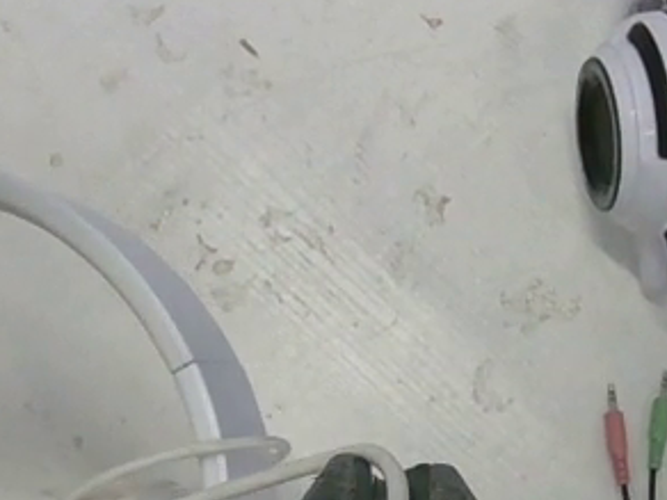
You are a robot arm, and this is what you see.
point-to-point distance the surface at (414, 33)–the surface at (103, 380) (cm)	23
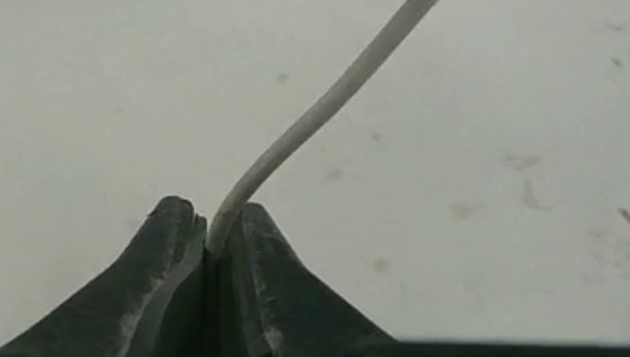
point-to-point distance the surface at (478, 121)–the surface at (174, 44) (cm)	19
